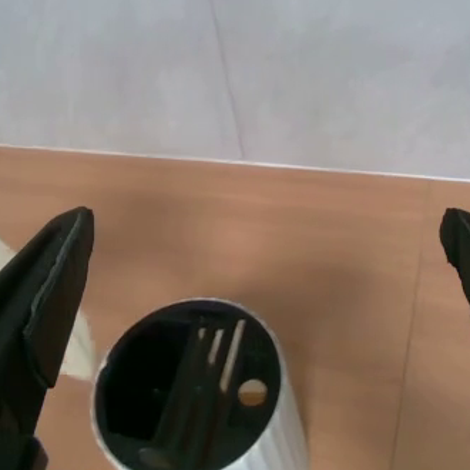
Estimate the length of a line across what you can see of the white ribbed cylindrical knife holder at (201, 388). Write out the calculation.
True span ≈ 14.0 cm
Endpoints: (96, 388), (291, 388)
Apparent span = 291 - 96 = 195 px
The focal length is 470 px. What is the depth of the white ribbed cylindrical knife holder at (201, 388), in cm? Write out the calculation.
Depth = focal length · true span / apparent span = 470 · 14.0 / 195 = 33.7 cm
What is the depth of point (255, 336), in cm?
35.0
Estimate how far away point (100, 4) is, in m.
0.71
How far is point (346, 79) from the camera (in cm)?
66.0
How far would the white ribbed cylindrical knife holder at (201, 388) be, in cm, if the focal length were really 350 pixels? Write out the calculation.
Depth = focal length · true span / apparent span = 350 · 14.0 / 195 = 25.1 cm
